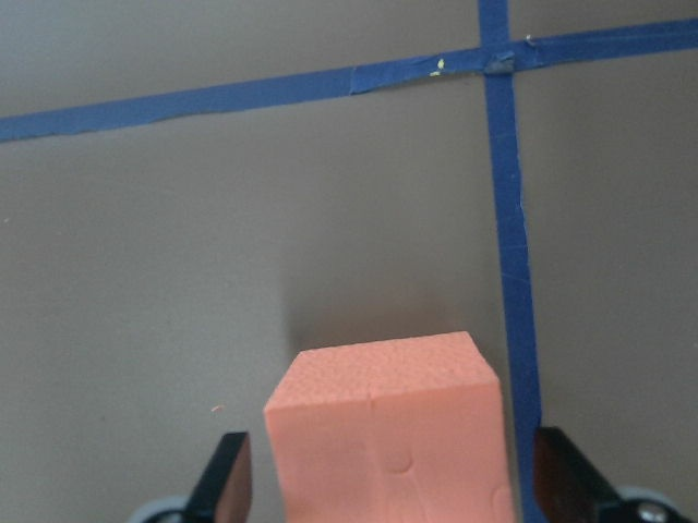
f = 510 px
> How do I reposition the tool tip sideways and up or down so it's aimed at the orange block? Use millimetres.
left by 3 millimetres, then up by 22 millimetres
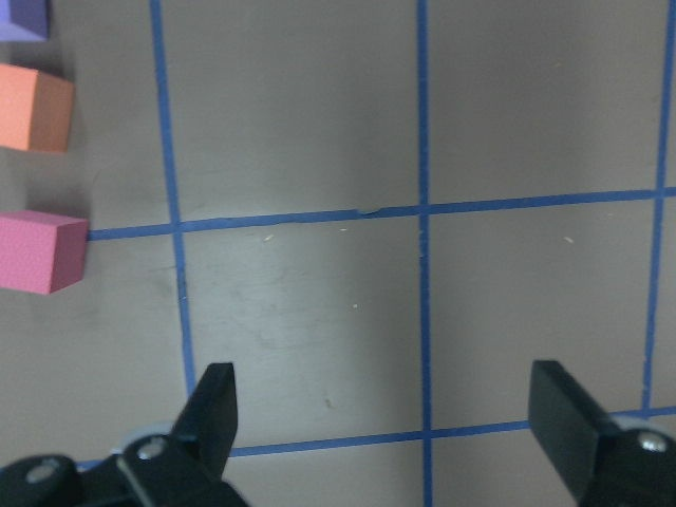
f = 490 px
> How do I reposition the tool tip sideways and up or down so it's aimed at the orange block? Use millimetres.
left by 269 millimetres, then up by 109 millimetres
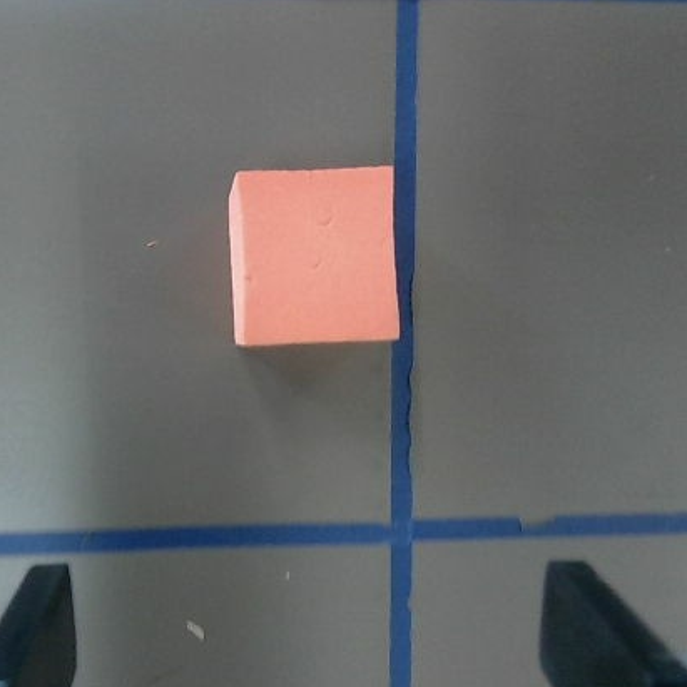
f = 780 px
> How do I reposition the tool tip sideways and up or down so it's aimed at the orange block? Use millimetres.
right by 7 millimetres, then up by 71 millimetres
